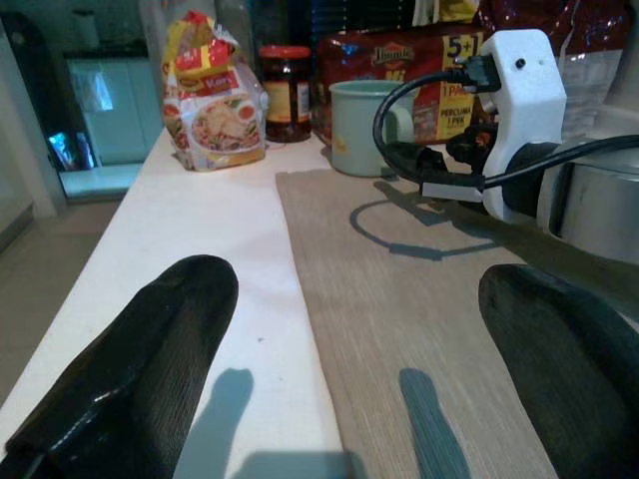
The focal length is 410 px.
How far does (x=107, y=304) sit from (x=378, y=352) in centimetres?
15.7

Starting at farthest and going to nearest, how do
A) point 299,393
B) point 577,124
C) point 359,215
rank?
point 577,124, point 359,215, point 299,393

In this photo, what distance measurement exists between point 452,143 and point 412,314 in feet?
0.470

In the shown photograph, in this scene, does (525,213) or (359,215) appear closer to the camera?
(525,213)

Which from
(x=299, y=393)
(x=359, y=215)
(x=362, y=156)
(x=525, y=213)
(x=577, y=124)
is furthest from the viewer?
(x=577, y=124)

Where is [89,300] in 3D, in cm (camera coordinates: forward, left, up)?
(23.5, 13.7, -3.6)

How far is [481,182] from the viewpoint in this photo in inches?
9.02

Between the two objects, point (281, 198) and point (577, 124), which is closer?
point (281, 198)

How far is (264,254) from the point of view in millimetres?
277

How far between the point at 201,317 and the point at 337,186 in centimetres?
30.7

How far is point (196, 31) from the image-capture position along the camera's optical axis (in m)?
0.391

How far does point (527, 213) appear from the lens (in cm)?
23.6

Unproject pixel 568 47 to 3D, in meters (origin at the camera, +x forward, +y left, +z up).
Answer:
(0.458, -0.278, 0.220)

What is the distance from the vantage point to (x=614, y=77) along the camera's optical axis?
49.5 centimetres

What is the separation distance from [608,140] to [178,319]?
8.39 inches

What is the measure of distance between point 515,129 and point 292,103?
31.0cm

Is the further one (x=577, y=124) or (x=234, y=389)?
(x=577, y=124)

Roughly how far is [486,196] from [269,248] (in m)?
0.147

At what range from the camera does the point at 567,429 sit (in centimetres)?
7.0

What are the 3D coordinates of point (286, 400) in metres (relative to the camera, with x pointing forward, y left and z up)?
(0.173, 0.016, -0.069)

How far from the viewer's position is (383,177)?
396mm

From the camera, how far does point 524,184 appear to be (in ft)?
0.742

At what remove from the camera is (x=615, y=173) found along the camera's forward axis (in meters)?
0.184
